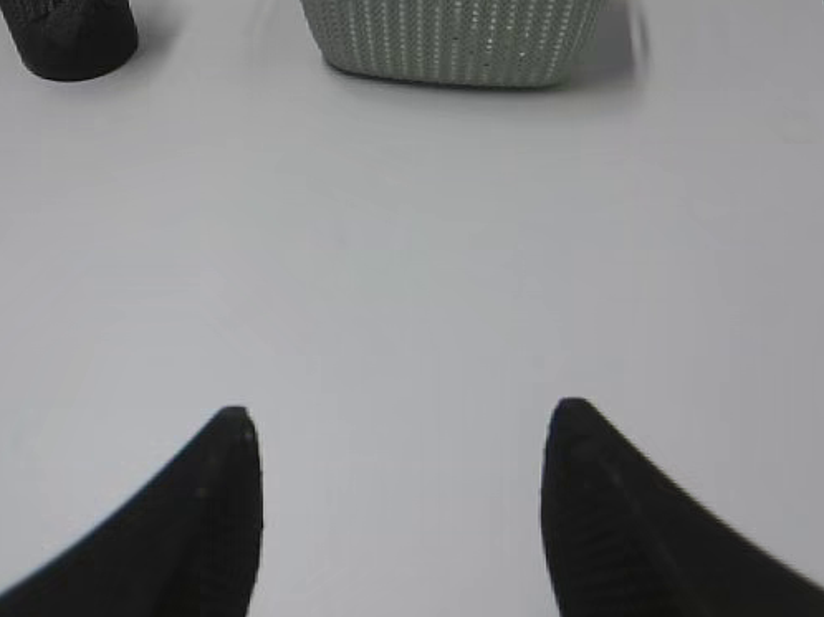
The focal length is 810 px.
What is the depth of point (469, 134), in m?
0.510
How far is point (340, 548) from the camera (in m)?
0.345
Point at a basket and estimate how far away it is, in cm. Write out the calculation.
Position in the image: (442, 7)
Edge pixels: (305, 9), (599, 9)
Apparent size = 599 - 305 = 294 px
True size ≈ 18.1 cm
Distance from the camera = focal length × true size / apparent size = 810 × 18.1 / 294 = 49.9 cm
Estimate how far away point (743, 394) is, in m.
0.396
